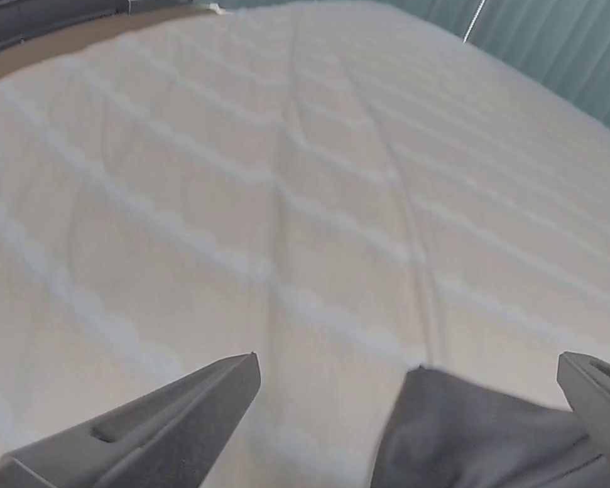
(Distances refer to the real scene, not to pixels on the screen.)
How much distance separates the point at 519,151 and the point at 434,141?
180 mm

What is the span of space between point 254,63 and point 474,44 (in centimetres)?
128.8

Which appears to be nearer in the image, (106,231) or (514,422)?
(514,422)

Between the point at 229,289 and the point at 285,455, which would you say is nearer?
the point at 285,455

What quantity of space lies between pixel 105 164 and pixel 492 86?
0.767 m

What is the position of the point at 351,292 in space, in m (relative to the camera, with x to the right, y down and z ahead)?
(0.029, 0.032, 0.213)

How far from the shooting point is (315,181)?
27.3 cm

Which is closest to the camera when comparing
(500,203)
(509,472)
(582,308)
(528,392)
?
(509,472)

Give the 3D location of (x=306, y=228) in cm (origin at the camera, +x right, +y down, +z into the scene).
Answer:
(0.1, -1.1, 24.0)

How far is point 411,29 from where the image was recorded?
80.1cm

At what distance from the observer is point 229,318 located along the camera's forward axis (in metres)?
0.190

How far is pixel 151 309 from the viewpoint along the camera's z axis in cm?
18.5

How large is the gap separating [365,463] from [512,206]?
30.5cm

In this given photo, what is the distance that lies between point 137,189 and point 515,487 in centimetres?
30.0

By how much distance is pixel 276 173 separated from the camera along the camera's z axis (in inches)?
10.61

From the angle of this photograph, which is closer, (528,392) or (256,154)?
(528,392)

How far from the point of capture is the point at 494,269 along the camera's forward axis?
0.251 m

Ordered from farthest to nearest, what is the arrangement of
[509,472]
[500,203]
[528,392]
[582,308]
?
[500,203]
[582,308]
[528,392]
[509,472]

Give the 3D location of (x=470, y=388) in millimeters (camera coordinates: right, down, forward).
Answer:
(90, 87, 166)

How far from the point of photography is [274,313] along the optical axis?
0.196 meters

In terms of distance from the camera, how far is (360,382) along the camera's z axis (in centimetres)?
17.6

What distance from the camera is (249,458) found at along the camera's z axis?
0.146 metres

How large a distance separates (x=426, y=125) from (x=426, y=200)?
159 mm
